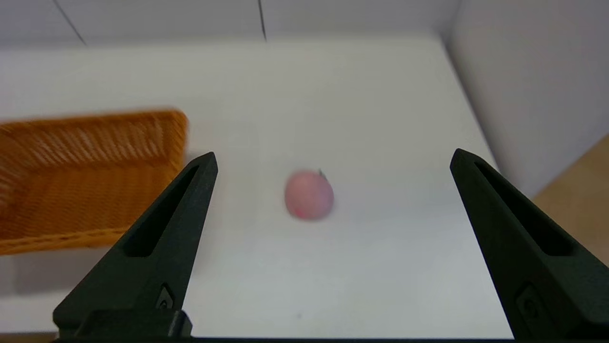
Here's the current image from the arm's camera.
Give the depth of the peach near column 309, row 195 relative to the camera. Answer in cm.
37.8
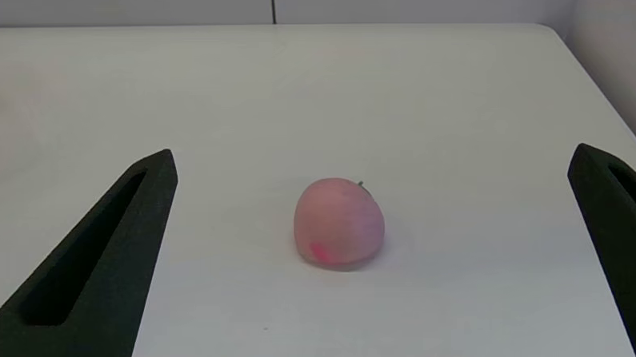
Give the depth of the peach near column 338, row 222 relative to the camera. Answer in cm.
33.5
